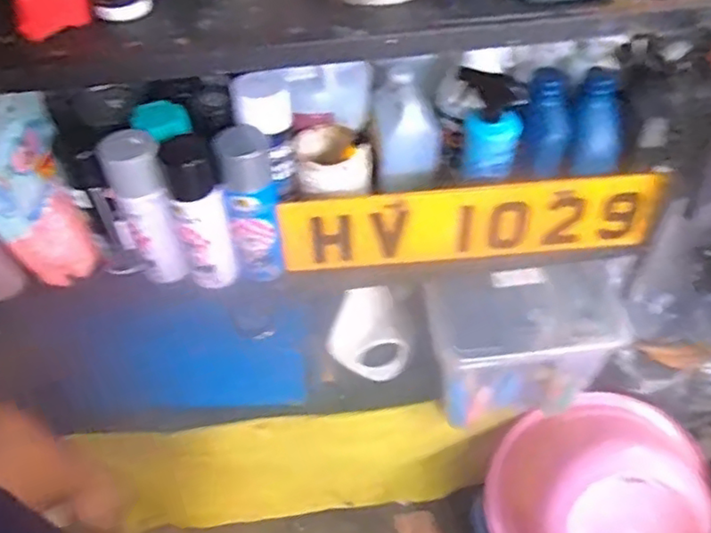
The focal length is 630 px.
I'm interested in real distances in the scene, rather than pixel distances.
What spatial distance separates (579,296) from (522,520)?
46.4cm

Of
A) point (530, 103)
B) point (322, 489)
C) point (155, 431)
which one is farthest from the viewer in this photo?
point (322, 489)

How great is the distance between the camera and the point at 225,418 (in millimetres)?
1096

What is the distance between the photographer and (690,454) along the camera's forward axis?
3.517 feet

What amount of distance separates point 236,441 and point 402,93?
2.191ft

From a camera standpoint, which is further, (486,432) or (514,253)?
(486,432)

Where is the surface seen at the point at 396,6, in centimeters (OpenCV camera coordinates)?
(4.1, -25.6, 62.1)

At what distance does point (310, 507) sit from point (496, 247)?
32.57 inches

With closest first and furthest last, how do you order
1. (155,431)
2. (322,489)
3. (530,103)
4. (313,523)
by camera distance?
(530,103)
(155,431)
(322,489)
(313,523)

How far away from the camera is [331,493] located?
1.340 metres

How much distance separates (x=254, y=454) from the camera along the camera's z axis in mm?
1155

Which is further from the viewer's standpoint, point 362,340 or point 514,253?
point 362,340

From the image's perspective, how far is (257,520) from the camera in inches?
55.46

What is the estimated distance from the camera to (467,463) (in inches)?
52.57

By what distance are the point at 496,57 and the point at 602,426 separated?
2.226ft

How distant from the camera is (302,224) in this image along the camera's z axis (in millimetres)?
808

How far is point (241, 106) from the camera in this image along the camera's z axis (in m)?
0.734

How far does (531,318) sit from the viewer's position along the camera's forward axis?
0.946 m

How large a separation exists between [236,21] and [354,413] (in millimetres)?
728

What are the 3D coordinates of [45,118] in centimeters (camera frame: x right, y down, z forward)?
(-38.5, -18.5, 78.5)

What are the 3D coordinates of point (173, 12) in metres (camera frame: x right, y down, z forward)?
(-0.178, -0.249, 0.617)

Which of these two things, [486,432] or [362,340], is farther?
[486,432]

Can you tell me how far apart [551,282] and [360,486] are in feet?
2.095
